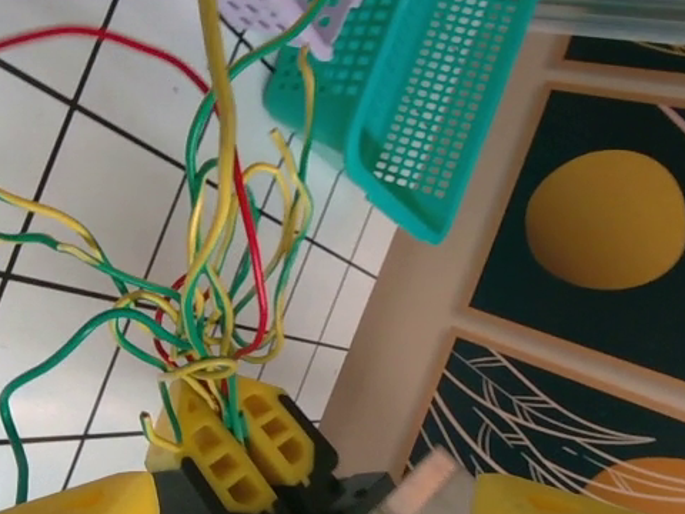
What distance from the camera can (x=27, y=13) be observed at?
0.267m

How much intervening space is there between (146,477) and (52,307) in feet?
0.910

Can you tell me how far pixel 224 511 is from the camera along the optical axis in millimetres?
194

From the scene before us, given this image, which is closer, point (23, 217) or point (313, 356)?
point (23, 217)

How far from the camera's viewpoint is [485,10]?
604 millimetres

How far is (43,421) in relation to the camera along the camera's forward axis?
13.42 inches

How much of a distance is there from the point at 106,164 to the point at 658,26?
0.693m

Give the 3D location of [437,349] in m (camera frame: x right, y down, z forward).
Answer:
(0.125, 0.122, 0.751)

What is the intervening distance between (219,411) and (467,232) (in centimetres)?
60.0

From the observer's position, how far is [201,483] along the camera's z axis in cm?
19.7

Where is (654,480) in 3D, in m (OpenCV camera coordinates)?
(0.343, 0.246, 0.627)

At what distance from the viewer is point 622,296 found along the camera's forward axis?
2.250ft

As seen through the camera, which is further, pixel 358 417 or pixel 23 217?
pixel 358 417

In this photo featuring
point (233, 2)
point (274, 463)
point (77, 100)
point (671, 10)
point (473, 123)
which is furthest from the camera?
point (671, 10)

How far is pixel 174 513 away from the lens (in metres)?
0.206

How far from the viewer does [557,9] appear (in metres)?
0.771

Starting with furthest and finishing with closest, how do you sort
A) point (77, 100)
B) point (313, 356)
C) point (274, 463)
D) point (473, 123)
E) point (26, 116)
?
point (313, 356)
point (473, 123)
point (77, 100)
point (26, 116)
point (274, 463)

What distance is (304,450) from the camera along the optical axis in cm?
22.8

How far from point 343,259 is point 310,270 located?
0.068 meters

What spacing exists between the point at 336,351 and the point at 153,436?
0.496 metres

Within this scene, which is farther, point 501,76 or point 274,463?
point 501,76

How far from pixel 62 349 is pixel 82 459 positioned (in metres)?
0.106

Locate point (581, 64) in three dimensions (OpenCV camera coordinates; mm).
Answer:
(309, -248, 767)
